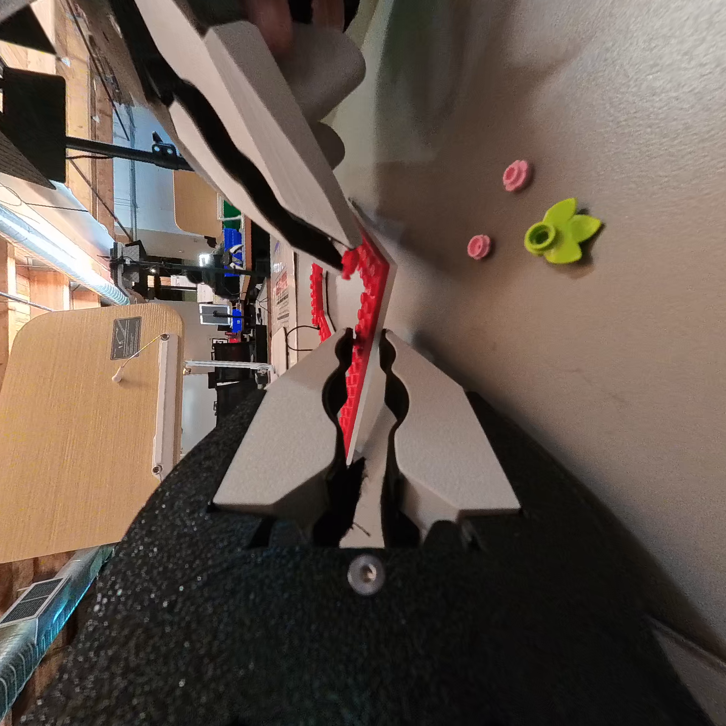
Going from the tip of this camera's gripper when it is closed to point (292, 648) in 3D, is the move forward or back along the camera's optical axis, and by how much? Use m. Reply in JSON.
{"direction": "back", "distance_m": 0.110}

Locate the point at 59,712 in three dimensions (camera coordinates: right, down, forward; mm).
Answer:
(-39, 45, 40)

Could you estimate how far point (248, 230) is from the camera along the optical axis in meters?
1.63

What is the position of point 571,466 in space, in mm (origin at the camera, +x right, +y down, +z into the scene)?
(54, 27, 79)

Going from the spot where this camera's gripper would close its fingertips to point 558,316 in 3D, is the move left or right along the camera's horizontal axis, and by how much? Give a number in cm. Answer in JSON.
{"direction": "right", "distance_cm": 5.2}

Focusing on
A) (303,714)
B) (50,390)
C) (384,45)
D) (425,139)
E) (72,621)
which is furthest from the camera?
(72,621)

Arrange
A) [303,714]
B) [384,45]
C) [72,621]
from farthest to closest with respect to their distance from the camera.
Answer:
[72,621] > [384,45] > [303,714]

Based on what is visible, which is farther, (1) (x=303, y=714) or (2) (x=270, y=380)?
(2) (x=270, y=380)

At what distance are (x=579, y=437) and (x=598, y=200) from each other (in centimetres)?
5.8

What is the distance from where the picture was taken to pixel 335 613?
45 millimetres

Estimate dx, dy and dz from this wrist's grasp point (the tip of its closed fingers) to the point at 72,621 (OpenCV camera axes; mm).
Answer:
(-4186, 3743, 4242)

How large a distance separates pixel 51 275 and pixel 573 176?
649.6cm

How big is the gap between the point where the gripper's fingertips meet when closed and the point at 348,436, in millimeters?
62

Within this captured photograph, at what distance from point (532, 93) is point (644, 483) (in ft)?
0.35

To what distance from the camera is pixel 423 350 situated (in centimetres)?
13.8

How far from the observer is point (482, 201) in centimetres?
10.5

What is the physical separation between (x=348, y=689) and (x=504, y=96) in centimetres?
14.5

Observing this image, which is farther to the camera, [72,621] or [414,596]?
[72,621]

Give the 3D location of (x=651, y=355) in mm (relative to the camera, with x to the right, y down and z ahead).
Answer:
(60, -2, 64)

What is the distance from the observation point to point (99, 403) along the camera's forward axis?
43.4 cm

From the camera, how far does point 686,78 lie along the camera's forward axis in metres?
0.06

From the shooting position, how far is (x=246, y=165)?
0.12 meters

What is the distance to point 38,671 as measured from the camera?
12.420ft

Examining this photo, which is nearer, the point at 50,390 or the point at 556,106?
the point at 556,106

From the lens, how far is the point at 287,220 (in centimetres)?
12.3

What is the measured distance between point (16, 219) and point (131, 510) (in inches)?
161.25

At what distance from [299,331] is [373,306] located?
273mm
